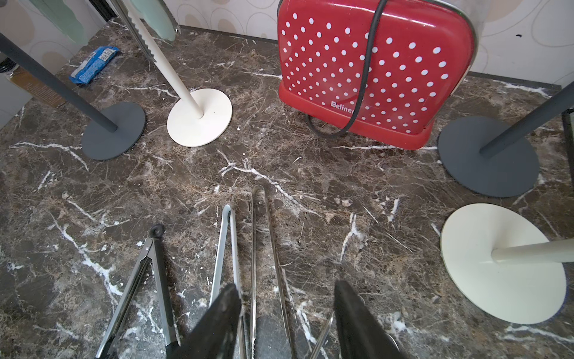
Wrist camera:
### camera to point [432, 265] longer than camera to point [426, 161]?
No

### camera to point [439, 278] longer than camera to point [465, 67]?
Yes

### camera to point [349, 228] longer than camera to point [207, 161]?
No

